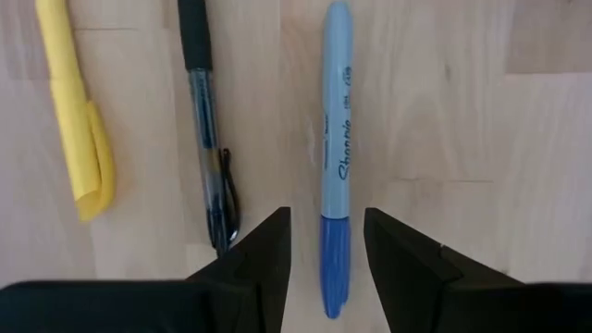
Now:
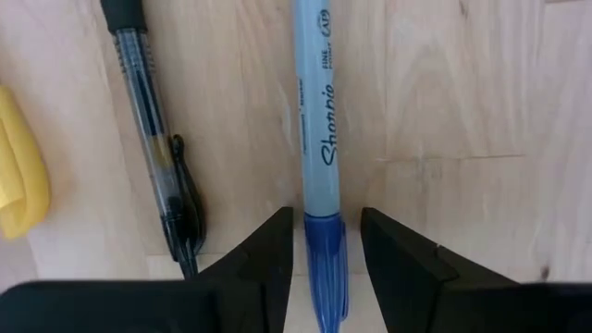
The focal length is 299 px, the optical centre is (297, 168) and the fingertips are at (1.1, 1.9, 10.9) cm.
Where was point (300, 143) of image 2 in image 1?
[322, 162]
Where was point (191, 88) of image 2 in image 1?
[239, 116]
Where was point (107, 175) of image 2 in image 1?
[167, 176]
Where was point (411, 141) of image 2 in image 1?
[406, 167]
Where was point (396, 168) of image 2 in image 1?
[394, 186]
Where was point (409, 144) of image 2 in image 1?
[405, 168]
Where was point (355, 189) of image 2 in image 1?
[361, 199]
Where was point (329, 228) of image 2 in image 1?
[339, 228]
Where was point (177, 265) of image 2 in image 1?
[214, 251]
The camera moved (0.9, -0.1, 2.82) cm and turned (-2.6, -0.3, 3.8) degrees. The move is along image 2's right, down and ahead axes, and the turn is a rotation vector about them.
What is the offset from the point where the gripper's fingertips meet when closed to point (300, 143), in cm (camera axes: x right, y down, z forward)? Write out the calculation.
Same point in image 1: (322, 162)
Lens distortion: small
Corrected for the turn = (322, 162) rotated by (2.6, 0.3, -3.8) degrees = (323, 147)
Parallax in x = 323 - 300 = 23 px
Pixels from centre = 323 - 297 = 26 px
Depth = (focal length · move right - pixels from centre · move ahead) / parallax = (299 · 0.9 - 26 · 2.82) / 23 = (269.1 - 73.32) / 23 = 195.78 / 23 = 8.5 cm
Right of the camera = (x - centre x) · depth / focal length = (300 - 297) · 8.5 / 299 = 0.1 cm
Down from the camera = (y - centre y) · depth / focal length = (143 - 168) · 8.5 / 299 = -0.7 cm
From the fingertips = (right, down, depth) - fingertips = (0.1, -0.7, 8.5) - (1.1, 1.9, 10.9) = (-1.0, -2.6, -2.4) cm
Between the fingers? no
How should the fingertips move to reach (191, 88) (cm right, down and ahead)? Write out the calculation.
Same point in image 1: (239, 116)
Lens distortion: small
Corrected for the turn = (239, 116) rotated by (2.6, 0.3, -3.8) degrees = (236, 106)
Parallax in x = 236 - 191 = 45 px
Pixels from centre = 236 - 297 = -61 px
Depth = (focal length · move right - pixels from centre · move ahead) / parallax = (299 · 0.9 - (-61) · 2.82) / 45 = (269.1 - (-172.02)) / 45 = 441.12 / 45 = 9.8 cm
Right of the camera = (x - centre x) · depth / focal length = (191 - 297) · 9.8 / 299 = -3.5 cm
Down from the camera = (y - centre y) · depth / focal length = (88 - 168) · 9.8 / 299 = -2.6 cm
From the fingertips = (right, down, depth) - fingertips = (-3.5, -2.6, 9.8) - (1.1, 1.9, 10.9) = (-4.6, -4.5, -1.1) cm
Between the fingers? no
